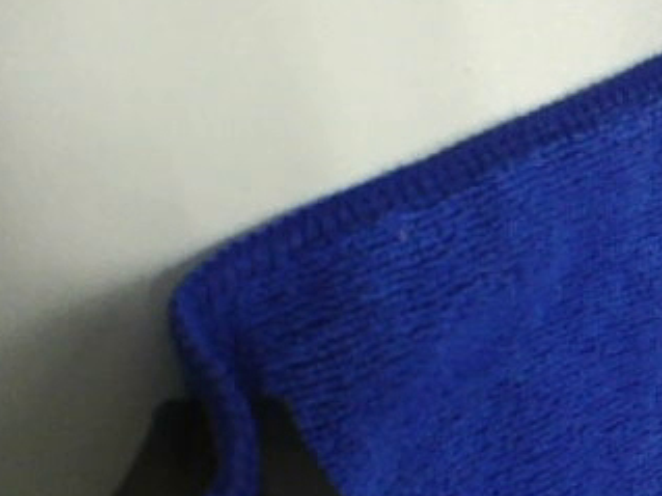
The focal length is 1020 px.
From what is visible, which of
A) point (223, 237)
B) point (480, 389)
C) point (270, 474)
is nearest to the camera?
point (270, 474)

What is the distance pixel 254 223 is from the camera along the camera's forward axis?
5.06 inches

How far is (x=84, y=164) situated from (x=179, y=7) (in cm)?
2.2

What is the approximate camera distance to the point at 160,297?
0.12m

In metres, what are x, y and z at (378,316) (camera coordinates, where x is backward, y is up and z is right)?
(-0.135, -0.009, 0.006)

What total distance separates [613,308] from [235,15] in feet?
0.26

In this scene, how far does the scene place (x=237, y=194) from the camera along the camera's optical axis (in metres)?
0.13

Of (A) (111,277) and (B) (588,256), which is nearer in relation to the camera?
(A) (111,277)

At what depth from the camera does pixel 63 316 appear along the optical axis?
0.12 m

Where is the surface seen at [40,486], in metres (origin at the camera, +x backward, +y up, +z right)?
(-0.116, -0.027, -0.033)

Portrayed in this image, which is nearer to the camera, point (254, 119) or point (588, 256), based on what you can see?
point (254, 119)

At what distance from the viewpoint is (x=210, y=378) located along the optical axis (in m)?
0.12

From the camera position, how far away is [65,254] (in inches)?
4.51

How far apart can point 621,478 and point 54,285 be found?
100 millimetres

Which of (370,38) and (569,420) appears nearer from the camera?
(370,38)

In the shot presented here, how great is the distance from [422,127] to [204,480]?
64mm

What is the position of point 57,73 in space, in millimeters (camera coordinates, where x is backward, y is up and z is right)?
(-112, 20, -31)

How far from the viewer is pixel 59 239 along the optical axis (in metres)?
0.11

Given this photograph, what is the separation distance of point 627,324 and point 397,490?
0.160ft

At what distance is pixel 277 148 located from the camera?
129 millimetres

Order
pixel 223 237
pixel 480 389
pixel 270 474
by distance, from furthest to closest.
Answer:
pixel 480 389 → pixel 223 237 → pixel 270 474

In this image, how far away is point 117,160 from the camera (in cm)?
11.7

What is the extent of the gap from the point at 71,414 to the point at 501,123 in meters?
0.07
